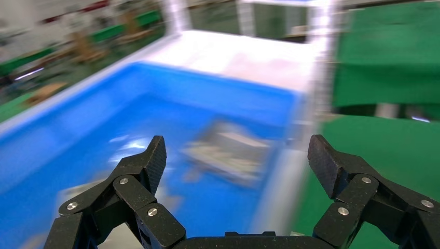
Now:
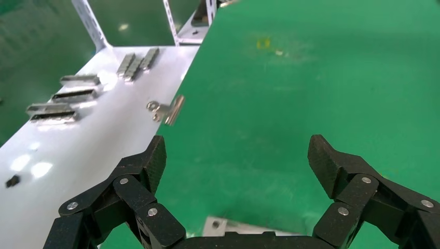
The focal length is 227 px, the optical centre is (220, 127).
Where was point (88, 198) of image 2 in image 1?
on the gripper
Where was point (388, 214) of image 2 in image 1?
on the gripper
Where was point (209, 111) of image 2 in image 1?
out of view
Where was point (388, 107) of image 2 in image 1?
out of view
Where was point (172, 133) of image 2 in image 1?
out of view
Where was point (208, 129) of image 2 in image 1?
out of view
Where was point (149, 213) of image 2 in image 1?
on the gripper
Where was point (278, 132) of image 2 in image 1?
out of view
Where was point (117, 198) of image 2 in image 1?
on the gripper
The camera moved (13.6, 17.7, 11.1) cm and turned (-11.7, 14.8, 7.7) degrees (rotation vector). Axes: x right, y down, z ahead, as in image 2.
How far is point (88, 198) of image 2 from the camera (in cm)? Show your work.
Same point in image 1: it moves with the camera, so can't triangulate
Depth: about 9.6 cm
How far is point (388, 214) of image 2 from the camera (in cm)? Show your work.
Same point in image 1: it moves with the camera, so can't triangulate
Depth: about 9.7 cm
